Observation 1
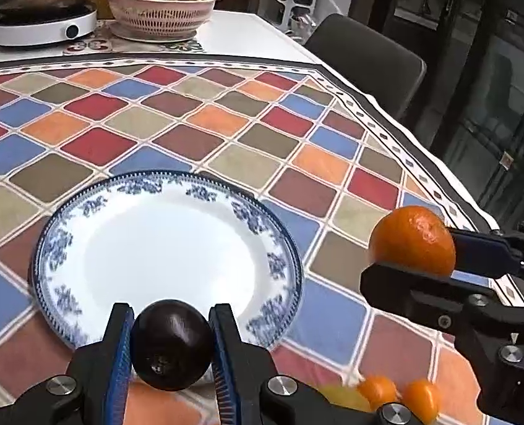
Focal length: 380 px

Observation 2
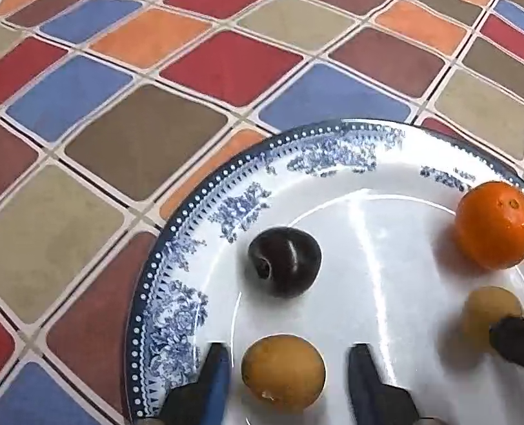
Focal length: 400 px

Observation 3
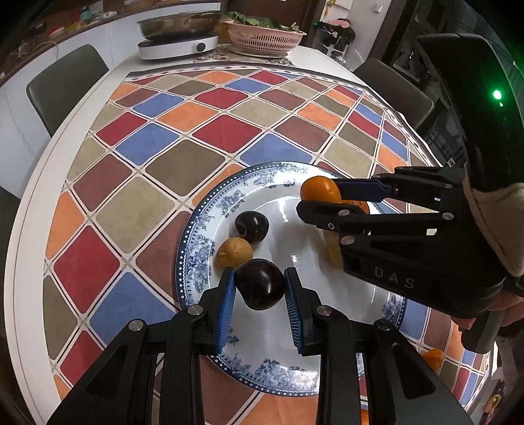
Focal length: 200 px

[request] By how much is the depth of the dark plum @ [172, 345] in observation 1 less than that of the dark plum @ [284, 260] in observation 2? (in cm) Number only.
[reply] 4.2
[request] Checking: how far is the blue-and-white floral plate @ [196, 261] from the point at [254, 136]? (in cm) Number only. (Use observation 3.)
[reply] 17.5
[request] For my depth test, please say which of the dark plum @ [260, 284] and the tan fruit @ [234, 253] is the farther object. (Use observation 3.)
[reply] tan fruit
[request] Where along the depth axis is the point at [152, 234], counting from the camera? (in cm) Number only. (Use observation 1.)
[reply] 31.8
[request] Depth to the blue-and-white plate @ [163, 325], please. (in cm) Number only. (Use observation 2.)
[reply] 13.6
